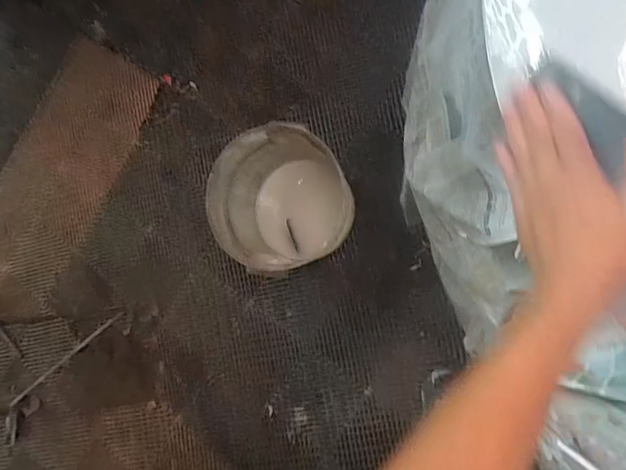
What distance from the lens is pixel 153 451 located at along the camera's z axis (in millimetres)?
1305

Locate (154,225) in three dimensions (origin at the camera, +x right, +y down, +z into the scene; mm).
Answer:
(-470, -27, 1328)

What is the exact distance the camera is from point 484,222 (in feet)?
1.764

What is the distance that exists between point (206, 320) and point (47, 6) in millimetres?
988

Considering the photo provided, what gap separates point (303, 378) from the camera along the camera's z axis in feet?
3.961

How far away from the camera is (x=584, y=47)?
0.754 m

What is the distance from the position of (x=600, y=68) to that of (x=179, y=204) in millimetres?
1052

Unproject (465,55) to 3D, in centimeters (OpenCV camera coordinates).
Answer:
(18.8, -22.3, 55.5)

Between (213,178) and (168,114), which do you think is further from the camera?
(168,114)

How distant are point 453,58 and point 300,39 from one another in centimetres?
70.9

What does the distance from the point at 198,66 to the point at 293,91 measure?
294 mm

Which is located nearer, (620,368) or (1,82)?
(620,368)

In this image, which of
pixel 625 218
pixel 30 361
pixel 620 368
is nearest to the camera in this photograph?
pixel 625 218

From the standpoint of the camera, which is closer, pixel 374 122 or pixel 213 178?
pixel 213 178

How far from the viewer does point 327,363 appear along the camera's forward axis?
3.913ft

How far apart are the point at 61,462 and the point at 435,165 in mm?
1374

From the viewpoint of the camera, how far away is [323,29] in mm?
1164

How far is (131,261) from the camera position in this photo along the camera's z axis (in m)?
1.360

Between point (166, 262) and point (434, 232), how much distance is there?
86.9 centimetres

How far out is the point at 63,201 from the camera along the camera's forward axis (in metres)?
1.377

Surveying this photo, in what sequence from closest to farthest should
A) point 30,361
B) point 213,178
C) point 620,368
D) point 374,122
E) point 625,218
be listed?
point 625,218
point 620,368
point 213,178
point 374,122
point 30,361

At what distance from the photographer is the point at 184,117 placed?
1.268m

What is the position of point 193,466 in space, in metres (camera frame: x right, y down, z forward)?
(-0.340, 0.661, 1.279)
